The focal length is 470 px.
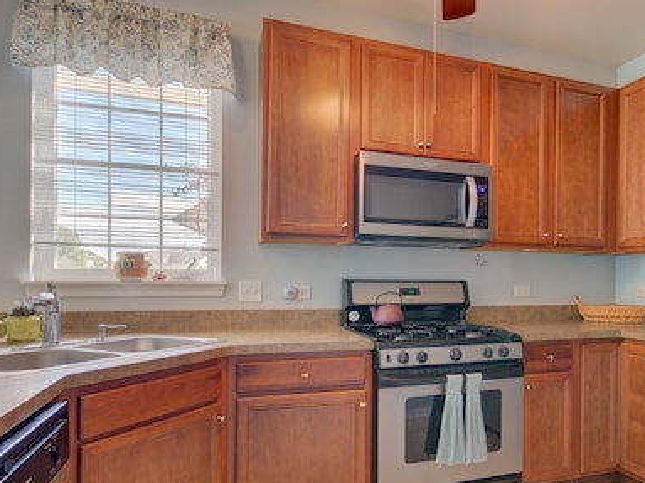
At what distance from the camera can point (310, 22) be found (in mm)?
2741

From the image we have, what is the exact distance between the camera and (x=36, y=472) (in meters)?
1.17

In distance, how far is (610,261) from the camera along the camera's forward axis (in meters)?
3.10

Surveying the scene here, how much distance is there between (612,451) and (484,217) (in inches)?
59.6

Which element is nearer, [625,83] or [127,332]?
[127,332]

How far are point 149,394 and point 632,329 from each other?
2486 mm

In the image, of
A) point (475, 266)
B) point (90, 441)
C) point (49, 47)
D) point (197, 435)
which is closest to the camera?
point (90, 441)

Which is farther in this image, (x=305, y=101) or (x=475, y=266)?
(x=475, y=266)

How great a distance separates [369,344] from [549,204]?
4.83 feet

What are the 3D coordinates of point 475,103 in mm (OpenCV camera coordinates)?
(880, -778, 2625)

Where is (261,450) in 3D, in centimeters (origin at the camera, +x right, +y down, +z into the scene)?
(-25, 89, 201)

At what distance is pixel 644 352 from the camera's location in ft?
7.38

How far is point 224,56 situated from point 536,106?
1.76 m

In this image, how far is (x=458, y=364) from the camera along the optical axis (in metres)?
2.15

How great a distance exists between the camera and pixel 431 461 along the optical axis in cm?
208

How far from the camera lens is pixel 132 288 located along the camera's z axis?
8.06ft

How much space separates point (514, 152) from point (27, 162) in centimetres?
247

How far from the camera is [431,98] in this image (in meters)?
2.57

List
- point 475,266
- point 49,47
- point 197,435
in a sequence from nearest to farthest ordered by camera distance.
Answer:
1. point 197,435
2. point 49,47
3. point 475,266

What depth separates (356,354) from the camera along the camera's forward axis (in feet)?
6.95

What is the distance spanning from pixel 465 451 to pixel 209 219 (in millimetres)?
1729

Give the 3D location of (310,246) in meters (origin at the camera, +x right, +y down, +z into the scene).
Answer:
(-0.05, 0.04, 2.67)

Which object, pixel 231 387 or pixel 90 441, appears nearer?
pixel 90 441
